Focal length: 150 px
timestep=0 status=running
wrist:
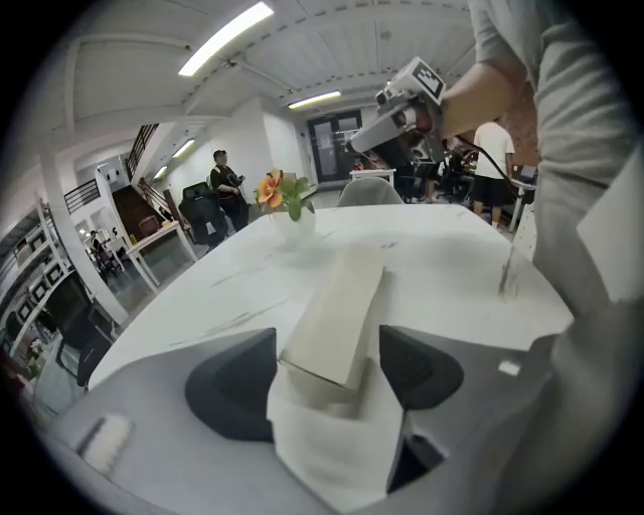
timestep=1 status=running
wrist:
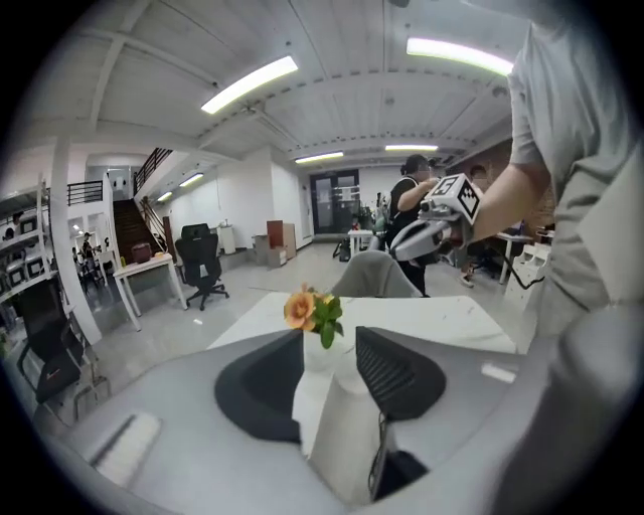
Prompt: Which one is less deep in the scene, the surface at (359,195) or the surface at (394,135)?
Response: surface at (394,135)

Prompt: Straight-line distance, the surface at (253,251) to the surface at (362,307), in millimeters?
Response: 4024

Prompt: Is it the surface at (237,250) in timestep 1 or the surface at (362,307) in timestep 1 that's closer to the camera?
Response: surface at (362,307) in timestep 1

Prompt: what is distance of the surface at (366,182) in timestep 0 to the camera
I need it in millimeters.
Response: 808

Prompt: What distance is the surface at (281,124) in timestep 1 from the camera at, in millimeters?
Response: 2390

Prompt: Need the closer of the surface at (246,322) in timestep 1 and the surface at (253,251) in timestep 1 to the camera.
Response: surface at (246,322) in timestep 1

